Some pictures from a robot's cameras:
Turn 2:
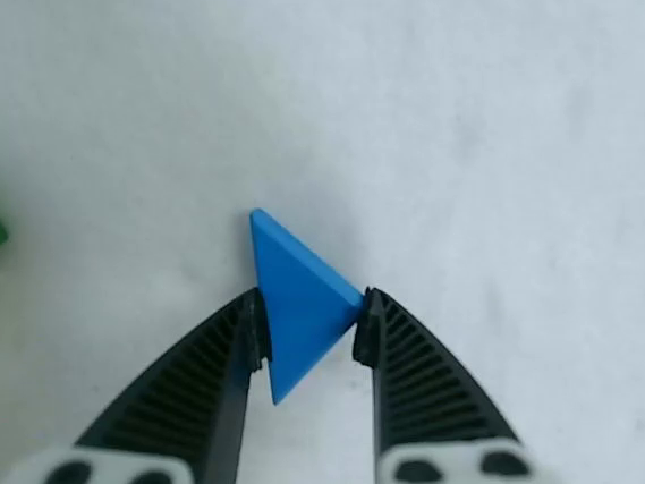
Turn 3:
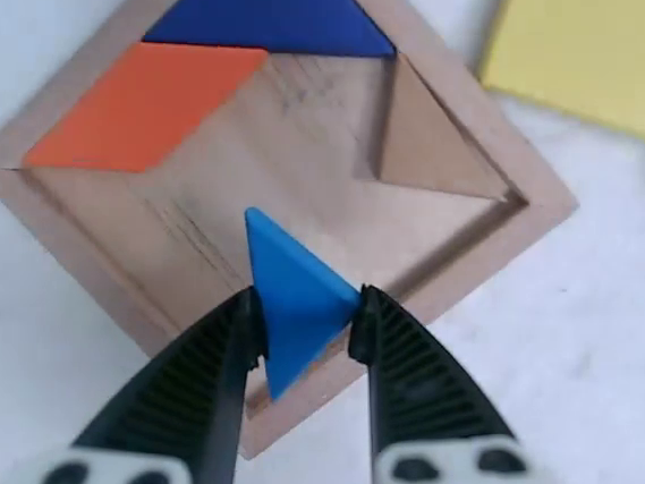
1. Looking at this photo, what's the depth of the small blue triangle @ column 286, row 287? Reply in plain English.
Depth: 12.3 centimeters.
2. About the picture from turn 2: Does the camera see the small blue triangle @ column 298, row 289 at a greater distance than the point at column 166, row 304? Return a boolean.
False
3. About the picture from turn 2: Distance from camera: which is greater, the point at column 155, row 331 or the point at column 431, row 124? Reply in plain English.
Looks like the point at column 155, row 331.
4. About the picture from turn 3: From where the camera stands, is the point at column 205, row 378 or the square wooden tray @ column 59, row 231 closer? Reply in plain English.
Should be the point at column 205, row 378.
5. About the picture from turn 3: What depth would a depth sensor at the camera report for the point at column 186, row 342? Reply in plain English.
It's 10.6 centimeters away.
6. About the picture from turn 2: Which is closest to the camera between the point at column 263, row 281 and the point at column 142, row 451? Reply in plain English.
The point at column 142, row 451 is closer.
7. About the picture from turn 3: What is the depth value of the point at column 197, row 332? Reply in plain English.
Roughly 10.8 centimeters from the viewpoint.
